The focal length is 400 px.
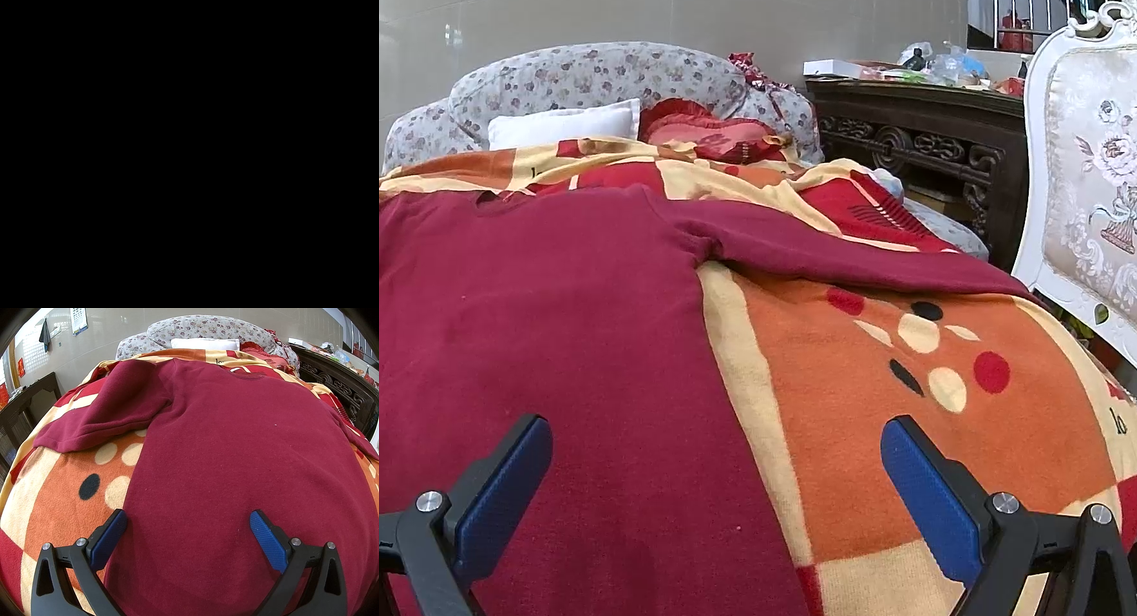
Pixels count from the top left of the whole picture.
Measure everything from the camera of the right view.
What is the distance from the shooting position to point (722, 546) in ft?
0.381

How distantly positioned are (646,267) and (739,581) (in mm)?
211

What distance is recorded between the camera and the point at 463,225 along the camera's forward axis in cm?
31.1

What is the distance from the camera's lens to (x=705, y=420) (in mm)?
165

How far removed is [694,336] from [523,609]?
0.161 metres

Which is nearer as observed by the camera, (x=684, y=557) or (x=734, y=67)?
(x=684, y=557)

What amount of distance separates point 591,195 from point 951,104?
0.911 metres

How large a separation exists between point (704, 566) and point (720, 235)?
24.7cm

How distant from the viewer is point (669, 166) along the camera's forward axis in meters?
0.560

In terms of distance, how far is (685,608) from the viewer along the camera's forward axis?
0.096 meters

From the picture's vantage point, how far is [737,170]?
0.688 meters

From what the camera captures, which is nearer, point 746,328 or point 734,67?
point 746,328

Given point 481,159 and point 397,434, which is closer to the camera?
point 397,434

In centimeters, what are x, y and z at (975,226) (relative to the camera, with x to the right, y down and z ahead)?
(54.7, -19.9, 86.7)

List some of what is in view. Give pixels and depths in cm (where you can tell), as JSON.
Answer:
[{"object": "white pillow", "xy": [565, 122], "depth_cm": 82.2}, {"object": "floral headboard", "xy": [610, 70], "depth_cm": 88.9}, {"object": "white ornate chair", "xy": [1131, 219]}]

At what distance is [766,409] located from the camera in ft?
0.640

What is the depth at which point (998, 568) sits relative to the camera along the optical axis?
0.162 ft

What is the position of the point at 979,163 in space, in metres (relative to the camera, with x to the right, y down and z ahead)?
(0.546, -0.341, 0.808)
